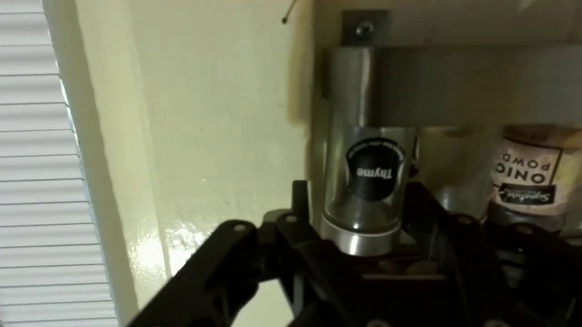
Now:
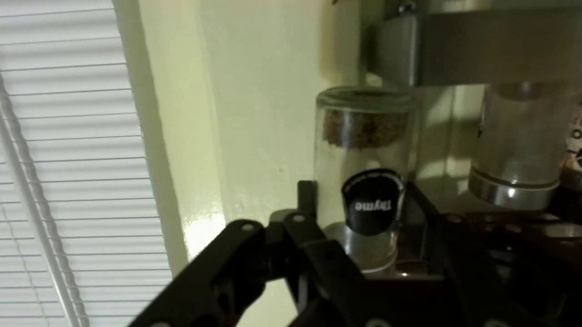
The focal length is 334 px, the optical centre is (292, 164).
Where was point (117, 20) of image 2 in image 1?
[49, 26]
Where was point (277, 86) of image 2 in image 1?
[220, 111]
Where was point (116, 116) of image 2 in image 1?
[48, 132]
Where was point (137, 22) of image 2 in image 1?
[74, 29]
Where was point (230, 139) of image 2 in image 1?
[169, 168]
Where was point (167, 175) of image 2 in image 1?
[109, 197]
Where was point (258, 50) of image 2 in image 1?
[199, 72]
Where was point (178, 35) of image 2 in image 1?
[122, 45]
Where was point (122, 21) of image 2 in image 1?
[55, 27]
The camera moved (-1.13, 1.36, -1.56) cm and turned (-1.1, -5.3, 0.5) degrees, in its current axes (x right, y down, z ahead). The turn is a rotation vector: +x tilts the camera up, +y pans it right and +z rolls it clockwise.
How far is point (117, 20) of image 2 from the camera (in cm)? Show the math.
Same point in image 1: (49, 26)
Lens distortion: small
Without the rotation = (49, 26) rotated by (1.1, 5.3, -0.5) degrees = (91, 29)
Disparity in x = 91 − 117 = -26 px
Pixels from centre = 91 − 292 = -201 px
Depth = (focal length × move right − pixels from centre × move ahead) / disparity = (334 × (-1.13) − (-201) × (-1.56)) / (-26) = (-377.42 − 313.56) / (-26) = -690.98 / (-26) = 26.6 cm
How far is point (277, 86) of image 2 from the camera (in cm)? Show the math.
Same point in image 1: (220, 111)
Lens distortion: small
Without the rotation = (220, 111) rotated by (1.1, 5.3, -0.5) degrees = (251, 106)
Disparity in x = 251 − 277 = -26 px
Pixels from centre = 251 − 292 = -41 px
Depth = (focal length × move right − pixels from centre × move ahead) / disparity = (334 × (-1.13) − (-41) × (-1.56)) / (-26) = (-377.42 − 63.96) / (-26) = -441.38 / (-26) = 17.0 cm
